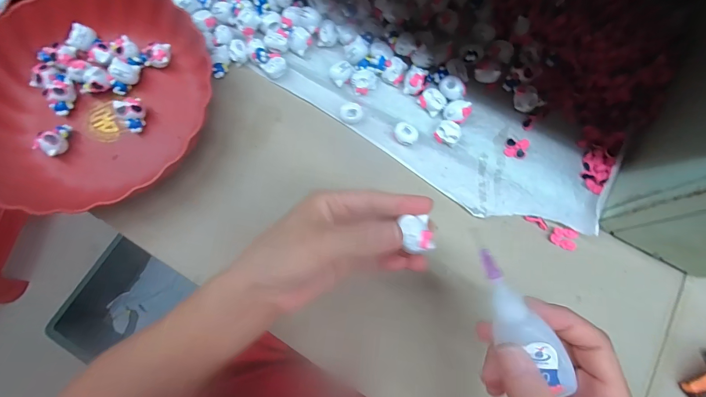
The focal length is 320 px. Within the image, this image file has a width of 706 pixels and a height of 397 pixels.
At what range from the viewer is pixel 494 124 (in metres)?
0.34

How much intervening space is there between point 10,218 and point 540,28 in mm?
1322

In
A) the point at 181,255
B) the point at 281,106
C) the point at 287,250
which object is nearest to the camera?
the point at 287,250

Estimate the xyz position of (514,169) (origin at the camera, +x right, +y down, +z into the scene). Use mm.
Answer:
(163, -29, 324)

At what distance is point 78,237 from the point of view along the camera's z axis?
42.24 inches

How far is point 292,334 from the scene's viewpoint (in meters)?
0.29

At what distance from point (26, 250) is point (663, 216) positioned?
144.0 centimetres

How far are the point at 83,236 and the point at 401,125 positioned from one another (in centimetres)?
123.7

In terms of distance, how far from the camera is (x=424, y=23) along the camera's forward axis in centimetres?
35.1

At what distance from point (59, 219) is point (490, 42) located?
1.30 meters

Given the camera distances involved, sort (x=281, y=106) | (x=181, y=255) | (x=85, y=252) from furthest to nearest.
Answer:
(x=85, y=252), (x=281, y=106), (x=181, y=255)

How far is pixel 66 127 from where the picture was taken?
0.33m

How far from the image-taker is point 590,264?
309mm

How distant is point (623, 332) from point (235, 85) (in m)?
0.47

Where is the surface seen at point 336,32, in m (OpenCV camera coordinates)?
(-0.018, -0.178, 0.344)

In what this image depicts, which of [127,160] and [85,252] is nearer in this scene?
[127,160]

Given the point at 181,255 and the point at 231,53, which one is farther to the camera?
the point at 231,53

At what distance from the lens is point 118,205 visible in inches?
12.36

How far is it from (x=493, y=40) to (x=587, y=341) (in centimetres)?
30.2

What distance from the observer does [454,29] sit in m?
0.35

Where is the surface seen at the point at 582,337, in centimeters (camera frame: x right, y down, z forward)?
(12.8, 7.7, 17.8)

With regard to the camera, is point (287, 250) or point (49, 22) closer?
point (287, 250)

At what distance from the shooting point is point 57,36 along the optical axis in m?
0.35
